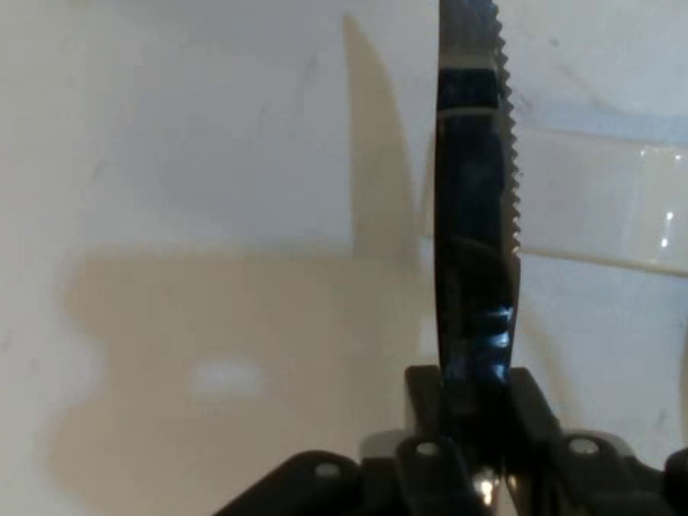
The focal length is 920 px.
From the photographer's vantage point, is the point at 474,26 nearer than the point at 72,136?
Yes

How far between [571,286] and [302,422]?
0.084 metres

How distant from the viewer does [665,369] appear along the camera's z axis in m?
0.252

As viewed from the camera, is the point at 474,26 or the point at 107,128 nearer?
the point at 474,26

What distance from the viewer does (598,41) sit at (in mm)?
250

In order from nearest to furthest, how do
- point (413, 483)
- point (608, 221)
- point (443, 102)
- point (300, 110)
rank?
point (413, 483) → point (443, 102) → point (608, 221) → point (300, 110)

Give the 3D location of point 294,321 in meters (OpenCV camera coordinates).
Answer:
(-0.014, 0.018, 0.260)

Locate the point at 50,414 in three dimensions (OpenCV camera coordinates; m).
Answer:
(-0.086, 0.046, 0.268)

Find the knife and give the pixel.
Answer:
(472, 200)

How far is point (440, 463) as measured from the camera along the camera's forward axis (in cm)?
13.5

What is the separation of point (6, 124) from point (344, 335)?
0.116m

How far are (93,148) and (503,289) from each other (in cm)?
14.2

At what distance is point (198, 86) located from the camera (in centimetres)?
26.0

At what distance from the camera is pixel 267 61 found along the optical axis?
10.16 inches

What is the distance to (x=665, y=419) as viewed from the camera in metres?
0.253

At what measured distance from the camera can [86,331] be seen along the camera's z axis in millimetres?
266

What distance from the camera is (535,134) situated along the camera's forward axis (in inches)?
9.39
